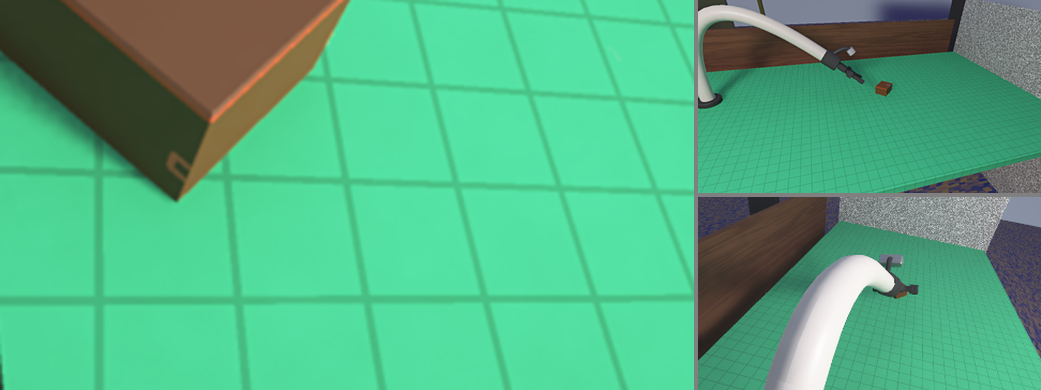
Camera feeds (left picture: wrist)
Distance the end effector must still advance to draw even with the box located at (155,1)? 0.087 m.
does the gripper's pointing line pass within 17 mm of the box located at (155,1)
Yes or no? No.
